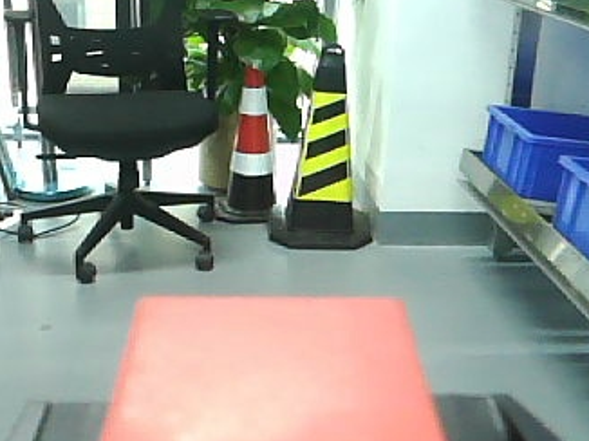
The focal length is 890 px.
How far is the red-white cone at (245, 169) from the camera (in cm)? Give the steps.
Real size ~ 48.8 cm
Opposite edges: (245, 75), (245, 221)
Size in pixels = 221 - 75 = 146 px
Distance = focal length * real size / size in pixels = 890 * 48.8 / 146 = 297.5 cm
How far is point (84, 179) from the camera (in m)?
3.31
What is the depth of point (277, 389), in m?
0.09
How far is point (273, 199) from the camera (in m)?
3.08
